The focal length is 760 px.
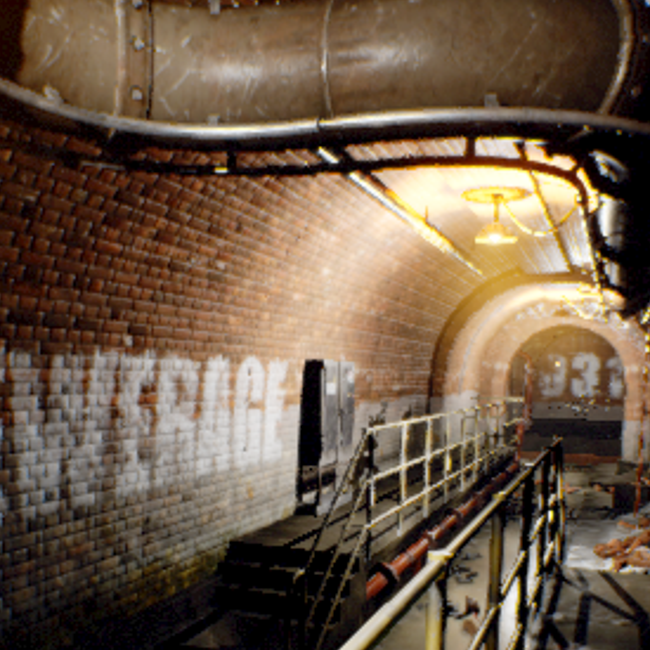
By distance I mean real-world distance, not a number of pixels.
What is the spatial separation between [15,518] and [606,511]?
12.3m

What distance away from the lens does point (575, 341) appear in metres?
35.1

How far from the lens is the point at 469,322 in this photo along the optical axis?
56.7ft

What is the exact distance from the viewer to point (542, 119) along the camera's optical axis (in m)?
2.45

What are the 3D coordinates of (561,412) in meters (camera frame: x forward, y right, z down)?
(34.96, 10.90, 4.33)

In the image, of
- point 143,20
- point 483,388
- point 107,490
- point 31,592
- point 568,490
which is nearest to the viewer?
point 143,20

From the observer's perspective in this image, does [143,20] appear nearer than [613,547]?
Yes

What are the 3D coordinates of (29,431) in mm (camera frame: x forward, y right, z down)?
(4961, -1974, 743)

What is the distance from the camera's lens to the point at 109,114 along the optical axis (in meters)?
2.72

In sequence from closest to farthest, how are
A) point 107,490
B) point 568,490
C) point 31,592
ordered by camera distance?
point 31,592 < point 107,490 < point 568,490

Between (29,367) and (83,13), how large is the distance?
2.92 meters

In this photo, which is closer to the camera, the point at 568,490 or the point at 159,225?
the point at 159,225

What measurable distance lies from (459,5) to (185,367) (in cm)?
476

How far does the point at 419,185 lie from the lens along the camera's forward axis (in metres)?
8.47

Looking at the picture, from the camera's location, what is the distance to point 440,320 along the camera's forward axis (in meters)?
15.0

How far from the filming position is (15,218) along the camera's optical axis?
182 inches

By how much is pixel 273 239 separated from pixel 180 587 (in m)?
3.40

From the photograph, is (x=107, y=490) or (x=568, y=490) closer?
(x=107, y=490)

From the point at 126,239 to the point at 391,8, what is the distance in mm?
3471

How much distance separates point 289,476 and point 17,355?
4753mm

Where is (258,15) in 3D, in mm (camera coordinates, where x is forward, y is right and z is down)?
(2767, -227, -1001)

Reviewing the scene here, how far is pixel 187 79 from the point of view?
2729 millimetres

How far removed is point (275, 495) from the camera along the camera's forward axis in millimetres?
8647
